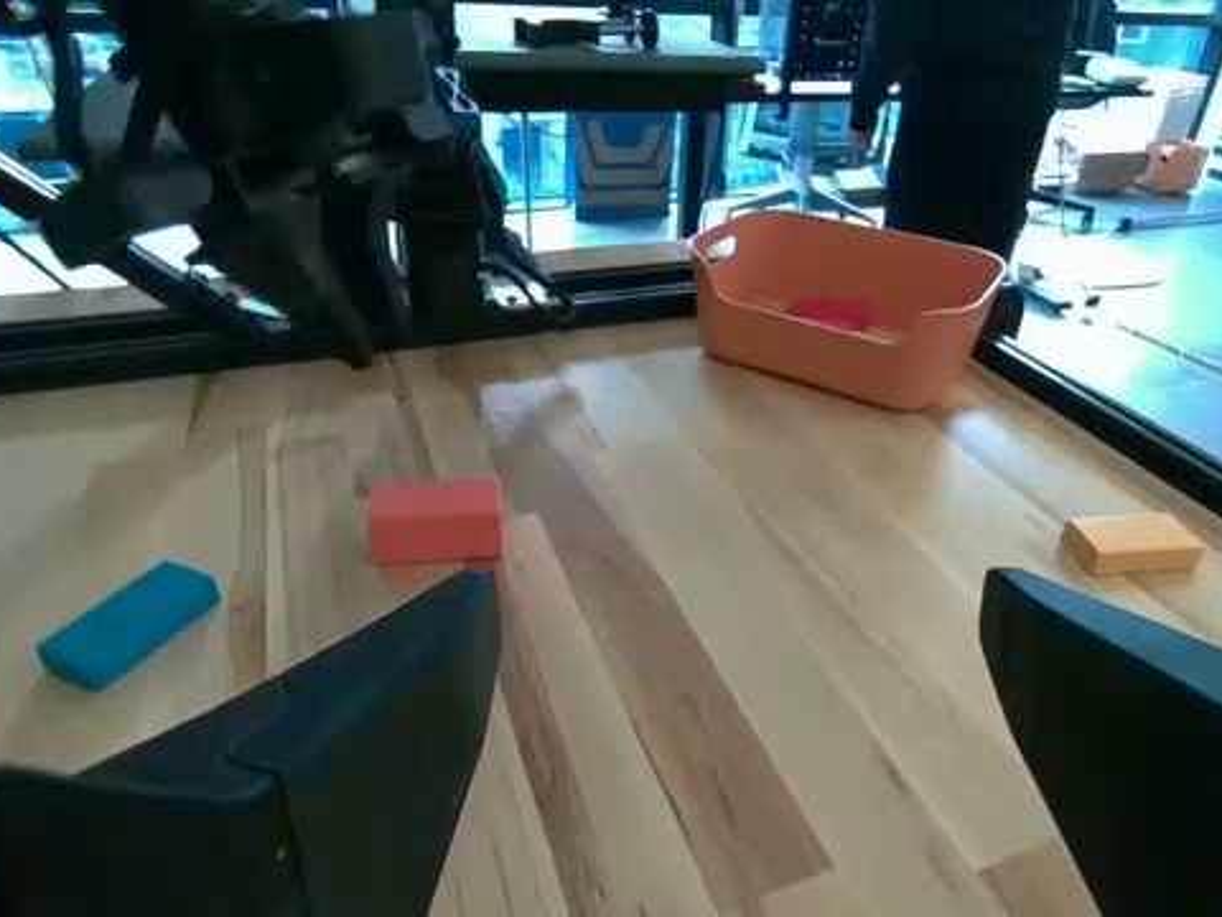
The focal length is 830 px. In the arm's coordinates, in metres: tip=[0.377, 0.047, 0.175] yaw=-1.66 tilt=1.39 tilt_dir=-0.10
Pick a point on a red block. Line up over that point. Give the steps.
Red block: pixel (436, 523)
Going straight down, the gripper lands: below the picture
Offset right in the picture ≈ -0.116 m
Offset up in the picture ≈ 0.234 m
Picture right, in the arm's axes = (cos(yaw), sin(yaw)) = (cos(-1.66), sin(-1.66)) = (-0.089, -0.996)
Picture up, in the arm's axes = (-sin(yaw), cos(yaw)) = (0.996, -0.089)
Move = offset right * picture right + offset up * picture up = -0.116 * (-0.089, -0.996) + 0.234 * (0.996, -0.089) = (0.243, 0.095) m
Goal = tip + move = (0.377, 0.047) + (0.243, 0.095) = (0.620, 0.142) m
Distance to move = sqrt(0.243^2 + 0.095^2) = 0.261 m
Lined up before moving (within 0.02 m)? 0.261 >= 0.02, so no
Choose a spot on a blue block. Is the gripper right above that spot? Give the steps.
Blue block: pixel (128, 625)
Going straight down, the gripper lands: below the picture
Offset right in the picture ≈ -0.228 m
Offset up in the picture ≈ 0.169 m
Picture right, in the arm's axes = (cos(yaw), sin(yaw)) = (cos(-1.66), sin(-1.66)) = (-0.089, -0.996)
Picture up, in the arm's axes = (-sin(yaw), cos(yaw)) = (0.996, -0.089)
Move = offset right * picture right + offset up * picture up = -0.228 * (-0.089, -0.996) + 0.169 * (0.996, -0.089) = (0.189, 0.212) m
Goal = tip + move = (0.377, 0.047) + (0.189, 0.212) = (0.566, 0.259) m
Distance to move = sqrt(0.189^2 + 0.212^2) = 0.284 m
Lined up (within 0.02 m)? 0.284 >= 0.02, so no
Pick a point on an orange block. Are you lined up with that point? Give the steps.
Orange block: pixel (1129, 541)
Going straight down, the gripper lands: below the picture
Offset right in the picture ≈ 0.223 m
Offset up in the picture ≈ 0.253 m
Picture right, in the arm's axes = (cos(yaw), sin(yaw)) = (cos(-1.66), sin(-1.66)) = (-0.089, -0.996)
Picture up, in the arm's axes = (-sin(yaw), cos(yaw)) = (0.996, -0.089)
Move = offset right * picture right + offset up * picture up = 0.223 * (-0.089, -0.996) + 0.253 * (0.996, -0.089) = (0.232, -0.245) m
Goal = tip + move = (0.377, 0.047) + (0.232, -0.245) = (0.609, -0.198) m
Distance to move = sqrt(0.232^2 + (-0.245)^2) = 0.337 m
Lined up (within 0.02 m)? 0.337 >= 0.02, so no
